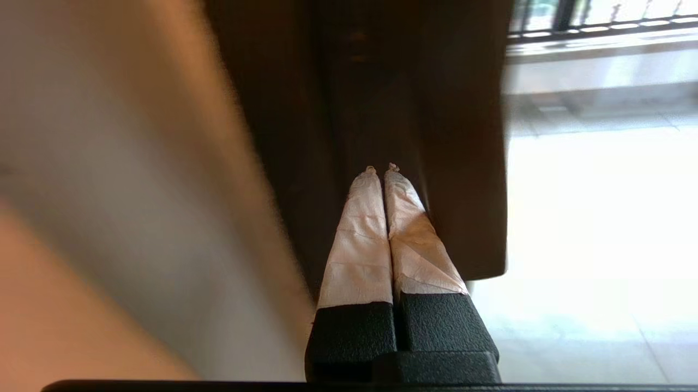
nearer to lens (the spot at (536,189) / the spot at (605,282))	spot at (605,282)
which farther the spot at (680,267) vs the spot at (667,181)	spot at (667,181)
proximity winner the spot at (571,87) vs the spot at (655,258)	spot at (655,258)
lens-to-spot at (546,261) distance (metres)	1.21
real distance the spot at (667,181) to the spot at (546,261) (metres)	0.66
